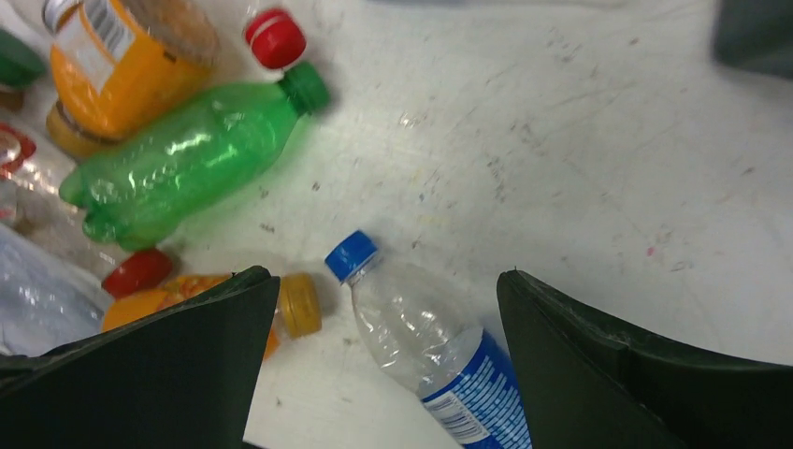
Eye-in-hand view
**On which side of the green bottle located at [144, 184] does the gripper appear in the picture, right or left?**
right

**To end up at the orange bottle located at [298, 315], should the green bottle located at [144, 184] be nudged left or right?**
right

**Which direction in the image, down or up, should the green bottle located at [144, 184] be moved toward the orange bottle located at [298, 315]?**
down

